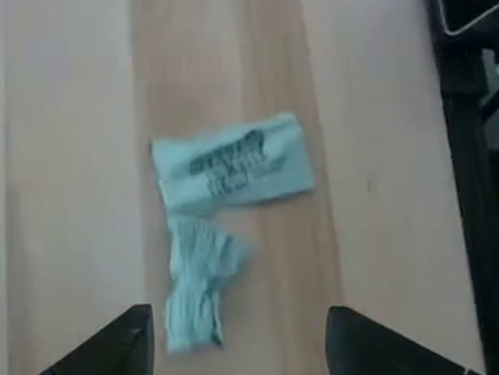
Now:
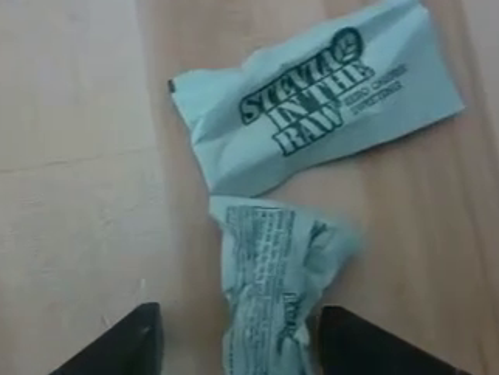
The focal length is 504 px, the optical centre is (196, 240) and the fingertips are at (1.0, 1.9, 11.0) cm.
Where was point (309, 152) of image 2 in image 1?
[227, 197]
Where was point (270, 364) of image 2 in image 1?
[195, 316]
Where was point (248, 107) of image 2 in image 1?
[195, 166]
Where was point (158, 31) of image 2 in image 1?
[145, 111]
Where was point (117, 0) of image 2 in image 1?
[121, 88]
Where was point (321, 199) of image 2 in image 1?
[232, 224]
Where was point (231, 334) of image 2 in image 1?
[173, 297]
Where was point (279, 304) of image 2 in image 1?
[204, 281]
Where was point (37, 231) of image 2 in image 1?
[55, 222]
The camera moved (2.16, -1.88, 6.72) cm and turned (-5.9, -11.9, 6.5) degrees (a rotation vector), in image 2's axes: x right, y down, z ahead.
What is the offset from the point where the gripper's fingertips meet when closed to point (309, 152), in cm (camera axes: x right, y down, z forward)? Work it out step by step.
In image 1: (227, 197)
Lens distortion: small
Without the rotation = (227, 197) rotated by (5.9, 11.9, -6.5) degrees = (328, 132)
Disparity in y = 132 - 152 = -20 px
Pixels from centre = 132 - 240 = -108 px
Depth = (focal length · move down - pixels from centre · move ahead) / disparity = (504 · (-1.88) - (-108) · 6.72) / (-20) = (-947.52 - (-725.76)) / (-20) = -221.76 / (-20) = 11.1 cm
Right of the camera = (x - centre x) · depth / focal length = (309 - 196) · 11.1 / 504 = 2.5 cm
Down from the camera = (y - centre y) · depth / focal length = (152 - 240) · 11.1 / 504 = -1.9 cm
Offset = (right, down, depth) - fingertips = (2.5, -1.9, 11.1) - (1.0, 1.9, 11.0) = (1.5, -3.8, 0.1) cm
If I closed now, would that point be between the fingertips? no
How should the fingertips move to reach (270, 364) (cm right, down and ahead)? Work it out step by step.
In image 1: (195, 316)
Lens distortion: small
Without the rotation = (195, 316) rotated by (5.9, 11.9, -6.5) degrees = (306, 258)
Disparity in y = 258 - 364 = -106 px
Pixels from centre = 258 - 240 = 18 px
Depth = (focal length · move down - pixels from centre · move ahead) / disparity = (504 · (-1.88) - 18 · 6.72) / (-106) = (-947.52 - 120.96) / (-106) = -1068.48 / (-106) = 10.1 cm
Right of the camera = (x - centre x) · depth / focal length = (270 - 196) · 10.1 / 504 = 1.5 cm
Down from the camera = (y - centre y) · depth / focal length = (364 - 240) · 10.1 / 504 = 2.5 cm
Offset = (right, down, depth) - fingertips = (1.5, 2.5, 10.1) - (1.0, 1.9, 11.0) = (0.5, 0.6, -0.9) cm
If I closed now, would that point be between the fingertips? yes
